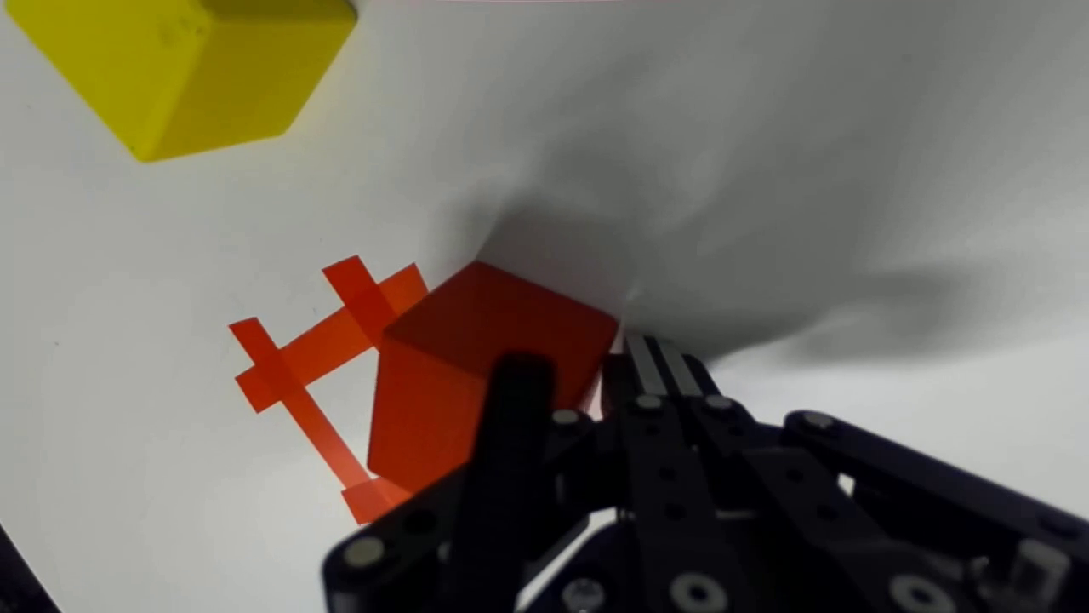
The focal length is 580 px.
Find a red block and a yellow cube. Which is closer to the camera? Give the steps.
Red block: pixel (489, 313), depth ≈ 16.2 cm
Yellow cube: pixel (194, 71), depth ≈ 13.0 cm
Compare the depths: 13.0 < 16.2
Answer: yellow cube
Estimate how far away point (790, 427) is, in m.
0.117
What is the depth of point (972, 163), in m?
0.124
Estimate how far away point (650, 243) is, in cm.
15.8
